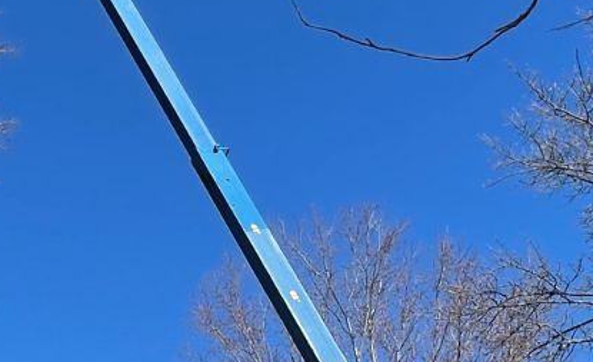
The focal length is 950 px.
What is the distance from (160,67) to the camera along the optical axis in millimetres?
5164

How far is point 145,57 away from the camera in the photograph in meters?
5.19

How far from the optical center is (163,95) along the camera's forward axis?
16.5 feet

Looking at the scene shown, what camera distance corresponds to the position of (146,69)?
5182 millimetres

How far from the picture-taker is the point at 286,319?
4.37 meters

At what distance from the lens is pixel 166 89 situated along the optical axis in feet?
16.5

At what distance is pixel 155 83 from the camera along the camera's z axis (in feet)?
16.7

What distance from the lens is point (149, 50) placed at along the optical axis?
5.26 meters

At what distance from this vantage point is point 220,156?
4.82m
